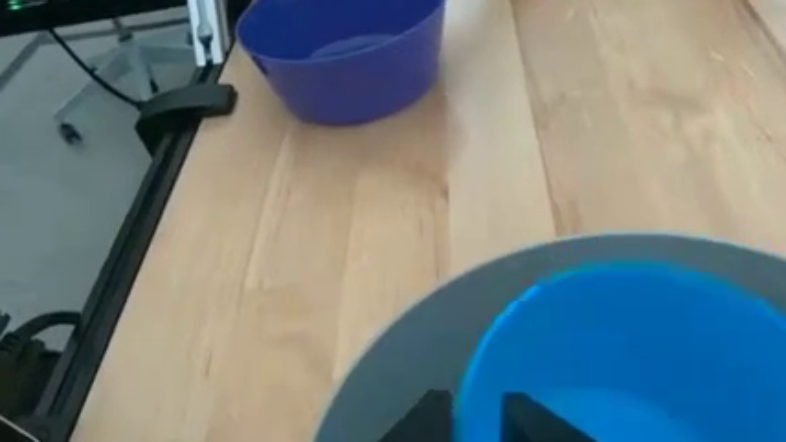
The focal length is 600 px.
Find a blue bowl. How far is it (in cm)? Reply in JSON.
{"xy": [336, 33], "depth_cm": 38.2}
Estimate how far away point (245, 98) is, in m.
0.374
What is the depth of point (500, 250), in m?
0.257
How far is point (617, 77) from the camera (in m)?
0.324
